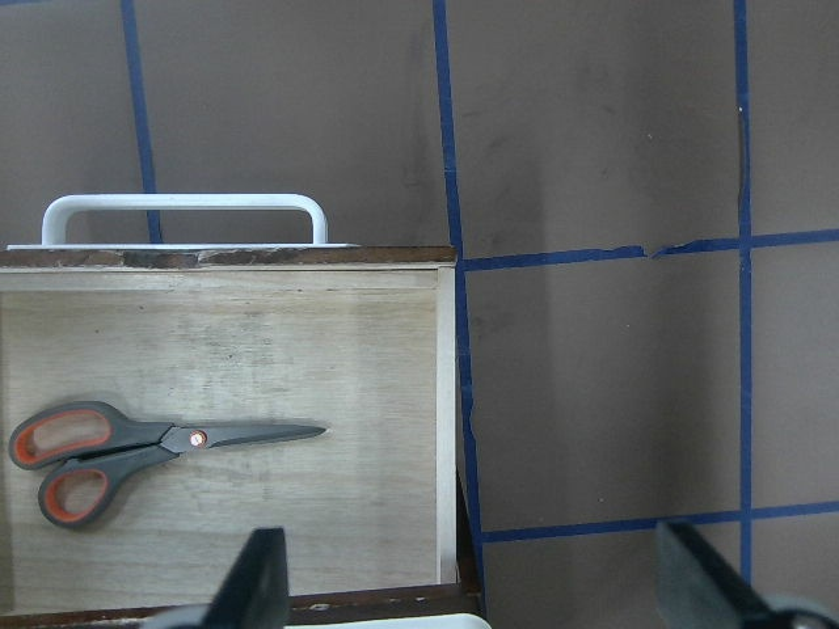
Q: How far ahead of your fingertips is the scissors at <100, 446>, counting only the way the gripper faces?
(1) 0.220 m (2) 0.077 m (3) 0.130 m
A: (1)
Q: How far must the end effector move forward until its tips are level with the handle at <76, 429>?
(1) 0.362 m (2) 0.087 m (3) 0.141 m (4) 0.226 m
A: (4)
Q: Which direction, left or right, aligns the end effector with the handle at <76, 429>?
(1) left (2) right
A: (1)
Q: How far should the hand move laterally to line up with the scissors at <100, 446>?
(1) right 0.216 m (2) left 0.216 m
A: (2)
